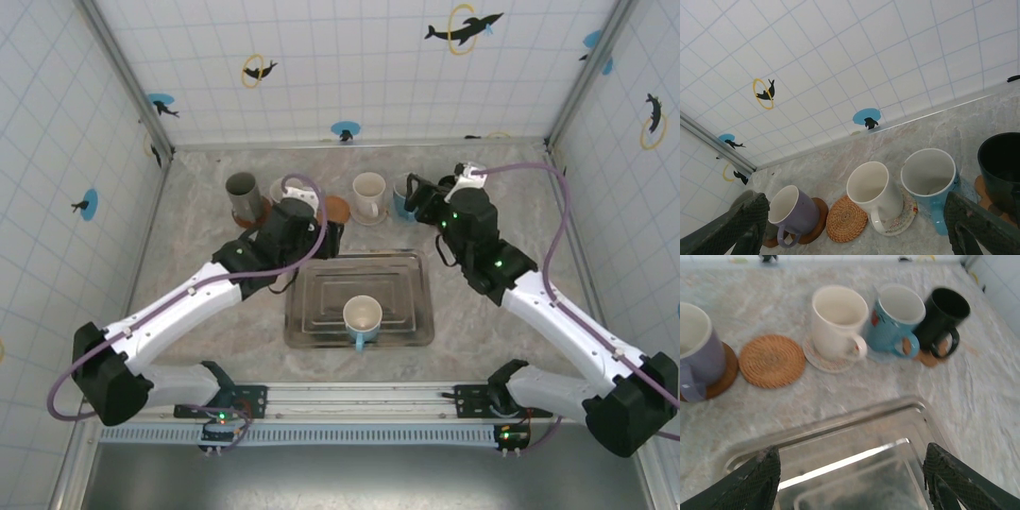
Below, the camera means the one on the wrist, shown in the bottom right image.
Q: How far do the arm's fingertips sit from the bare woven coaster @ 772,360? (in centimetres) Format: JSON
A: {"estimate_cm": 29.8}
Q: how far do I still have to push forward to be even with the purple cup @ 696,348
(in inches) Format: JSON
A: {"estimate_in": 6.2}
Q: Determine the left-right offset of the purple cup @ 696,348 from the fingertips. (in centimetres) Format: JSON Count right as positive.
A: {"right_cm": -17.7}
